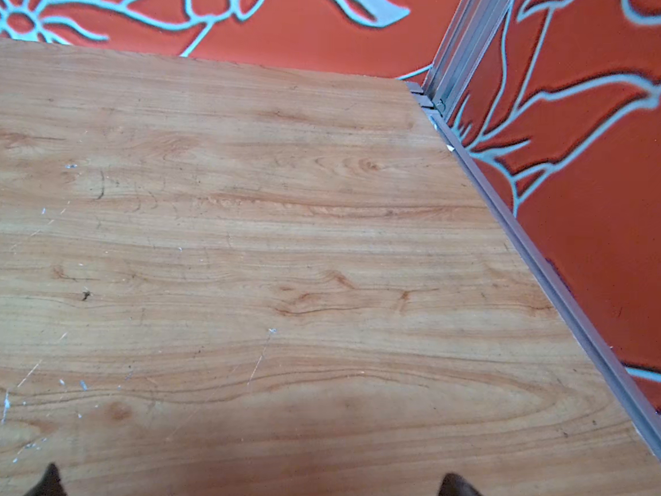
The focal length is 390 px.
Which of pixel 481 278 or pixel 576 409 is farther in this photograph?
pixel 481 278

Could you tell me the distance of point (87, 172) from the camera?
236 mm

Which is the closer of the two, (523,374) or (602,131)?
(523,374)

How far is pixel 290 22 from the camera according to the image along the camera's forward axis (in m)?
0.420

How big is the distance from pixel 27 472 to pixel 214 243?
0.141 meters

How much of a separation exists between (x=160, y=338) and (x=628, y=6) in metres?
0.402

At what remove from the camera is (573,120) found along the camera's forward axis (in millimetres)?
384

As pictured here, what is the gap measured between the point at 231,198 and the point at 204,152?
0.054 m

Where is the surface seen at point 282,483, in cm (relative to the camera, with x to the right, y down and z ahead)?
(-2.1, 9.2, 15.5)

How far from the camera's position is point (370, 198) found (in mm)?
305

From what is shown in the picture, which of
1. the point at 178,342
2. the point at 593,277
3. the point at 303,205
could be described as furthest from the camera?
the point at 593,277

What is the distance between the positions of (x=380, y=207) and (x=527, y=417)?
0.152 metres

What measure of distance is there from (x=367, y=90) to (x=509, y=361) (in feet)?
0.961

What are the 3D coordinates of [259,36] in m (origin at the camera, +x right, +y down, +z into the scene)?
(-0.080, -0.211, 0.421)

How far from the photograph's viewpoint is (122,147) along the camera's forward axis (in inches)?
10.34

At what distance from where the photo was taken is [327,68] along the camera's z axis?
1.531 ft

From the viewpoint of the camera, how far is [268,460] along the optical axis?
0.521 feet

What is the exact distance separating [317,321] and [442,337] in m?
0.073

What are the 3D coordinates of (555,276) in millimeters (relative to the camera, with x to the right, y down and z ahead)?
(186, 25, 377)

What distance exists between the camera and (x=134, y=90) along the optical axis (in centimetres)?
31.6

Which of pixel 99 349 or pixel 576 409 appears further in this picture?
pixel 576 409

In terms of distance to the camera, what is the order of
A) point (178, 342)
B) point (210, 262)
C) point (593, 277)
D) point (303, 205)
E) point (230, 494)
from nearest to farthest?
point (230, 494)
point (178, 342)
point (210, 262)
point (303, 205)
point (593, 277)

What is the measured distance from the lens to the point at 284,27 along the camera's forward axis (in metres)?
0.422
